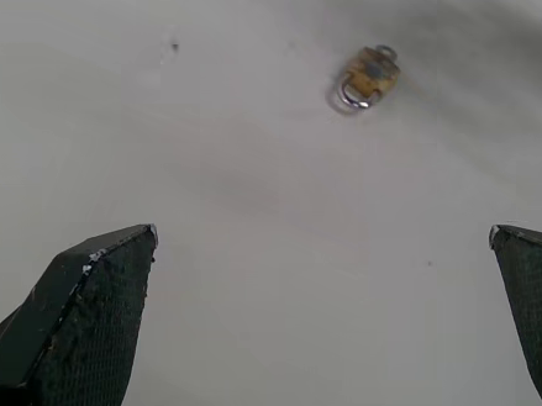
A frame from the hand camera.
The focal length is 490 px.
Measured from the camera, pixel (72, 288) is seven centimetres away.
The distance of pixel (435, 138) from pixel (66, 270) is about twenty centimetres.
From the lens, pixel (522, 99) is about twenty-seven centimetres away.
